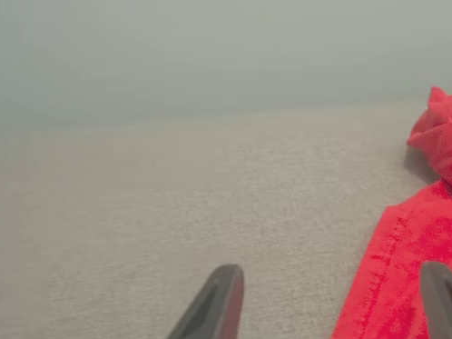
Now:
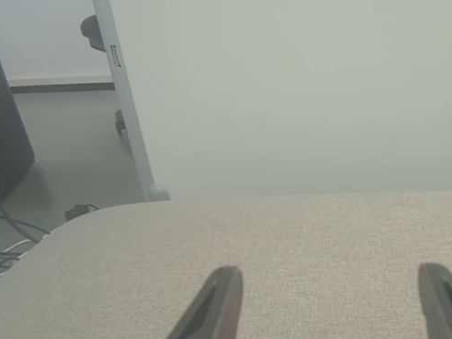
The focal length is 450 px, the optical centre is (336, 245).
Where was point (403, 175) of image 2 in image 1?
[239, 101]
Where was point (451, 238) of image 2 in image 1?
[281, 156]
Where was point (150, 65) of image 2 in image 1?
out of view
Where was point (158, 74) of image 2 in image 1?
out of view
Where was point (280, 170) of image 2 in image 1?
[92, 102]
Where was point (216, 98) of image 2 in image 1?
out of view
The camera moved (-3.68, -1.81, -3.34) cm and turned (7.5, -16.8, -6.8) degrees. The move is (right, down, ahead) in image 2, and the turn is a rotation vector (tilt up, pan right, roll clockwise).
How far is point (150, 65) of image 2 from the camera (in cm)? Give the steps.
Same point in image 1: out of view, so can't triangulate
Depth ≈ 77.4 cm
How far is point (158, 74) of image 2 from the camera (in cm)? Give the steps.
Same point in image 1: out of view, so can't triangulate
Depth ≈ 78.2 cm
